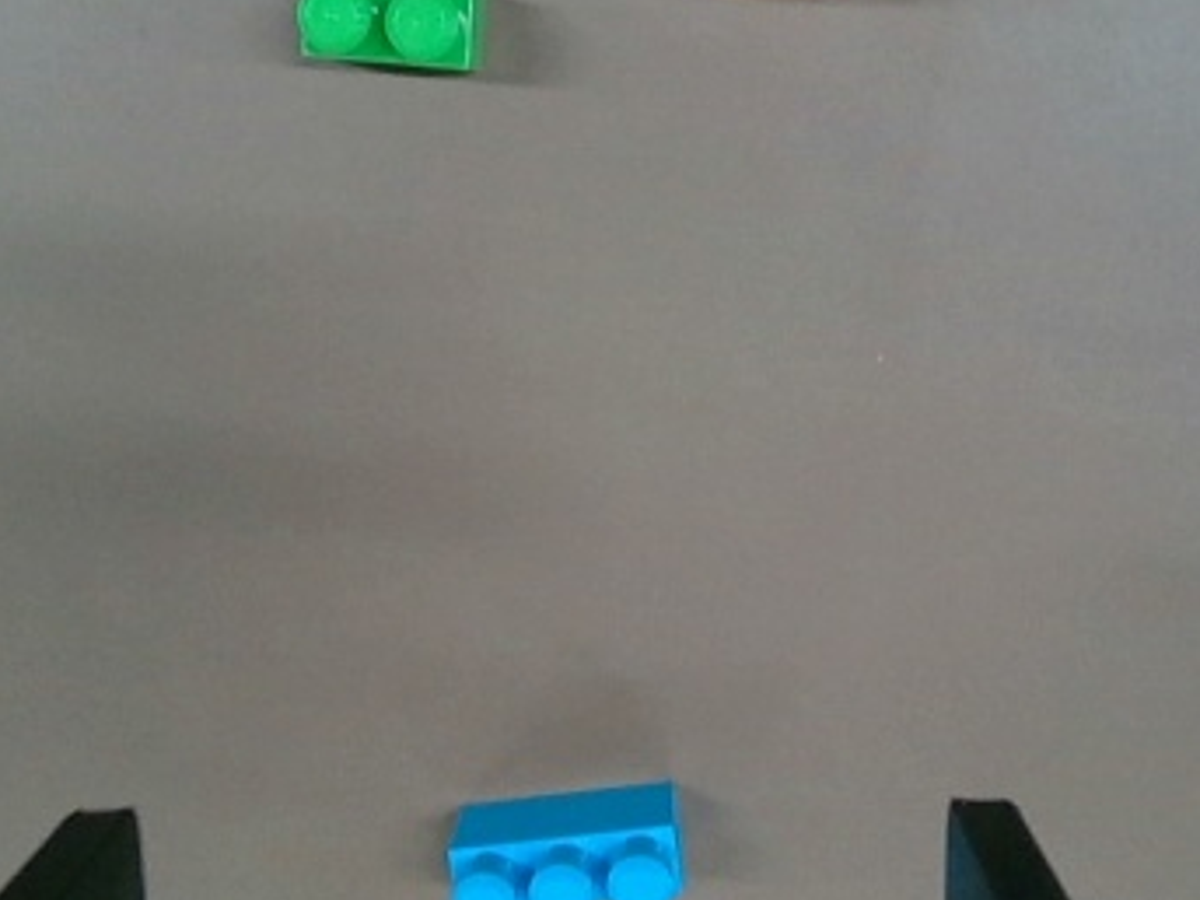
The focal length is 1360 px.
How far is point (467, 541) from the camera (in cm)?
57.3
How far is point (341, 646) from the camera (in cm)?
58.3
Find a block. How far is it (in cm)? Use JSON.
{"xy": [568, 852], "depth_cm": 55.5}
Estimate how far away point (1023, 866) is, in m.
0.13
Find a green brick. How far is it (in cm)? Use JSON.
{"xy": [358, 19], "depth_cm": 48.5}
